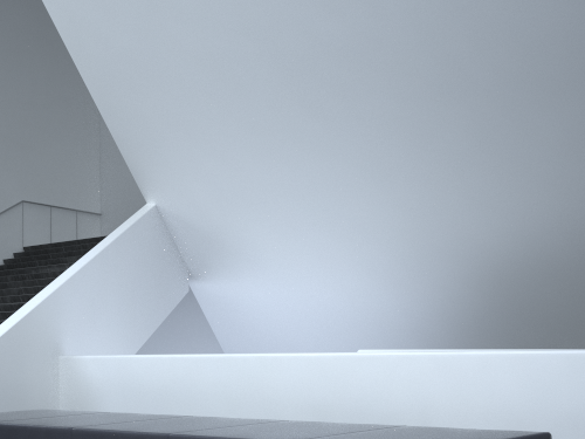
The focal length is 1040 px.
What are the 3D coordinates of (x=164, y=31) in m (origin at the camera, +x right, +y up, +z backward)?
(-1.74, 2.56, -14.01)

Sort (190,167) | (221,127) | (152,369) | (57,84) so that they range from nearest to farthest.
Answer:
(152,369) < (221,127) < (190,167) < (57,84)

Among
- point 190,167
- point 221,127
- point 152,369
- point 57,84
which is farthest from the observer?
point 57,84

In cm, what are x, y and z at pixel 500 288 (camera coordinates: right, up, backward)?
(280, -94, -1446)

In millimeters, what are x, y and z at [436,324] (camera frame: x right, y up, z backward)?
(2197, -1617, -16210)

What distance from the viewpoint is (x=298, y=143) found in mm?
14368

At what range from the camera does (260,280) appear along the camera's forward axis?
18475 millimetres

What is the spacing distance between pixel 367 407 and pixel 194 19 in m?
5.53

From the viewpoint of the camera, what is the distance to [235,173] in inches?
630

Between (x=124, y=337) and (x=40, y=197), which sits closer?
(x=124, y=337)

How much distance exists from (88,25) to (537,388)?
8486 mm

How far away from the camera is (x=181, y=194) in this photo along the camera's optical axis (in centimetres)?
1757

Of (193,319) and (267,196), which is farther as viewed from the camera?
(193,319)

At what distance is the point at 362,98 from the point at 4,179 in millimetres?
13157

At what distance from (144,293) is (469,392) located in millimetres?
8449

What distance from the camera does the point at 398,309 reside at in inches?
650

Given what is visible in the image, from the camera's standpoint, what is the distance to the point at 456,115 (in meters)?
12.1

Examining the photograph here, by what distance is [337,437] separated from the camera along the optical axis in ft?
23.8

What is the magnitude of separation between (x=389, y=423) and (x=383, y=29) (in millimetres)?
4285

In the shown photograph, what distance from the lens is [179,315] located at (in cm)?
2518

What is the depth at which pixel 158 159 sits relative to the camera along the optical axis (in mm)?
17031

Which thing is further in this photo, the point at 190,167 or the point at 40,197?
the point at 40,197

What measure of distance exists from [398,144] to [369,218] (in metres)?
1.97
